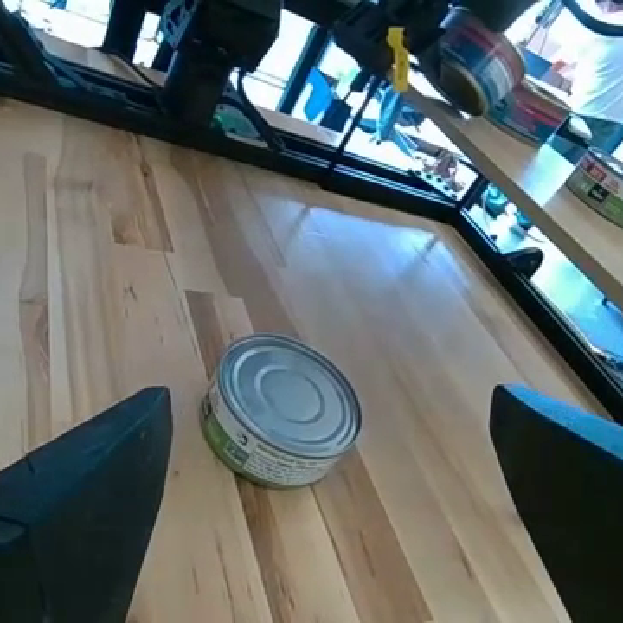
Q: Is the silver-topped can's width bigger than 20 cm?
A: No.
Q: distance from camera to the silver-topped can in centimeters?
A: 29.1
